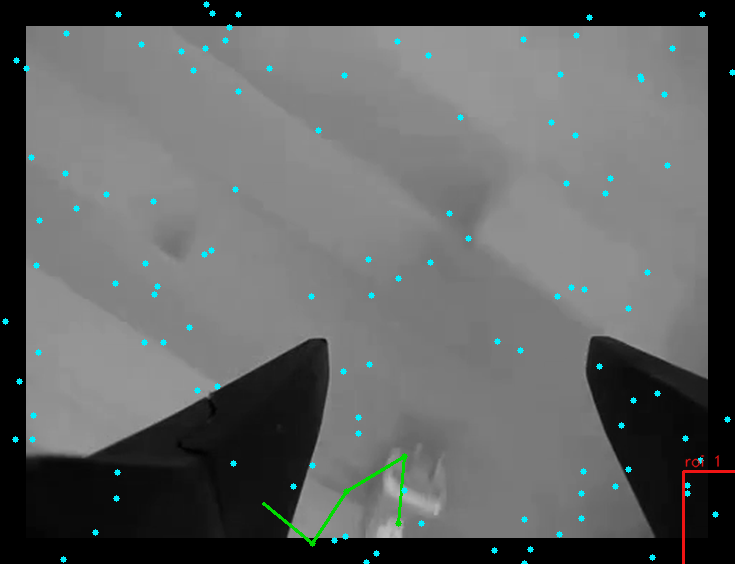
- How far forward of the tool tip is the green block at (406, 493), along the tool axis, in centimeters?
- 7.7 centimetres.
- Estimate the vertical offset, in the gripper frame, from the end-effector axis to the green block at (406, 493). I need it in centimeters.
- Down 12.0 centimetres.
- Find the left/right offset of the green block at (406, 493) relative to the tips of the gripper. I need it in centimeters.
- Left 1.8 centimetres.
